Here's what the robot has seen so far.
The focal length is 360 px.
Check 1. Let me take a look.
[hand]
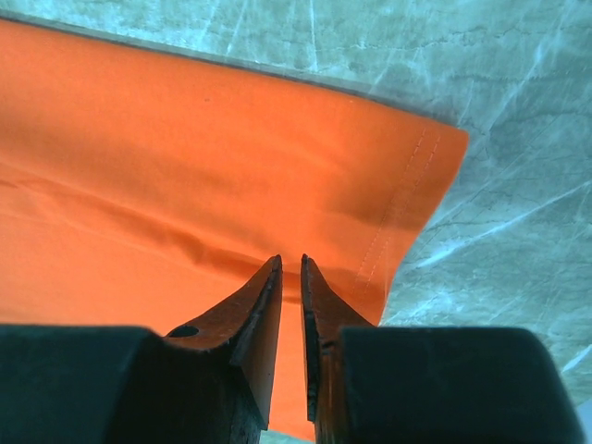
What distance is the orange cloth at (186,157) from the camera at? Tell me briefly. The orange cloth at (186,157) is at a depth of 15.8cm.
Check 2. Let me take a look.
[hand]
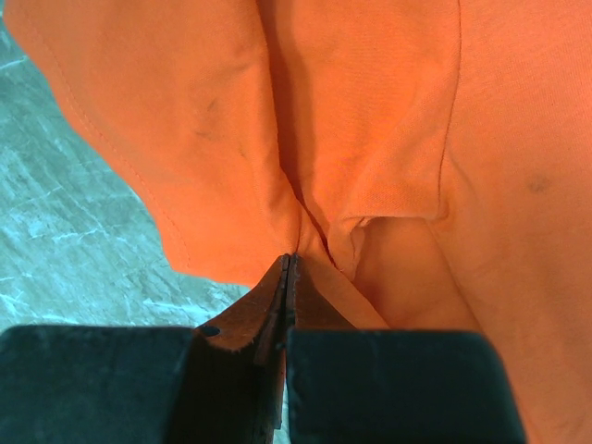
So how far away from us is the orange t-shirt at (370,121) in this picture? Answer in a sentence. The camera sees the orange t-shirt at (370,121) at a depth of 13.8cm.
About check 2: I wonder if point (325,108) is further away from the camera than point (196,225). No
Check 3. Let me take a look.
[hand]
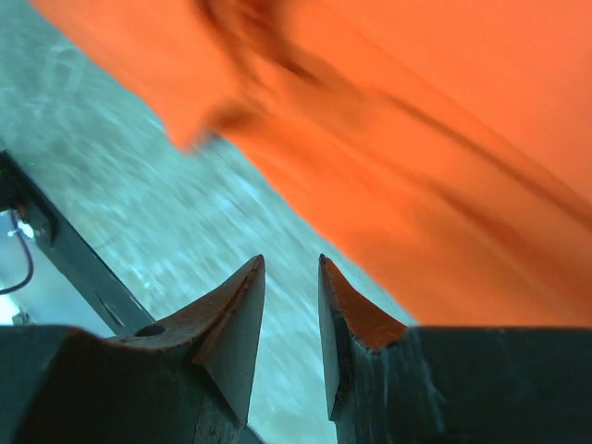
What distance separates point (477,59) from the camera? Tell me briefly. Point (477,59) appears at a camera distance of 13.2cm.
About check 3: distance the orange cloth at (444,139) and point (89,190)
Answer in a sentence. The distance of the orange cloth at (444,139) from point (89,190) is about 35.6cm.
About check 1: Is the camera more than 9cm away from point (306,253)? Yes
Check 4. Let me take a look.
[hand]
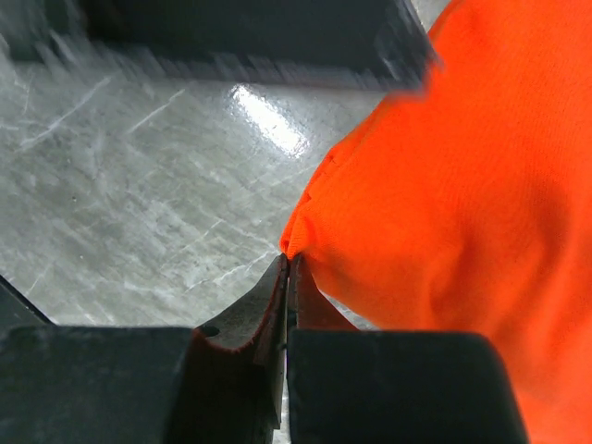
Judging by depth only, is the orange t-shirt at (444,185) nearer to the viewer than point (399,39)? No
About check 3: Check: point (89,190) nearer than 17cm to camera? No
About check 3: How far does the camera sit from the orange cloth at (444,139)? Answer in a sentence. From the lens, the orange cloth at (444,139) is about 15.0cm away.
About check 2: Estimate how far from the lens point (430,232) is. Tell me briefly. The range from the camera to point (430,232) is 14.8cm.
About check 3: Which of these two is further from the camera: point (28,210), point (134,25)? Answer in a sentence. Between point (134,25) and point (28,210), the one that lies farther from the camera is point (28,210).
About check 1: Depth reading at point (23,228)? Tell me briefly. The camera's distance to point (23,228) comes out to 19.8cm.
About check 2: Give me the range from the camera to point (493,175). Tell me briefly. Along the camera's viewing axis, point (493,175) is 12.9cm out.
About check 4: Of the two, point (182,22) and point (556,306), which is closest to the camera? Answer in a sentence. Looking at point (182,22) and point (556,306), the camera sits closer to point (182,22).
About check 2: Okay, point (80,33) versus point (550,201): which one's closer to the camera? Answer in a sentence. Comparing point (80,33) and point (550,201), the smaller distance from the camera belongs to point (550,201).
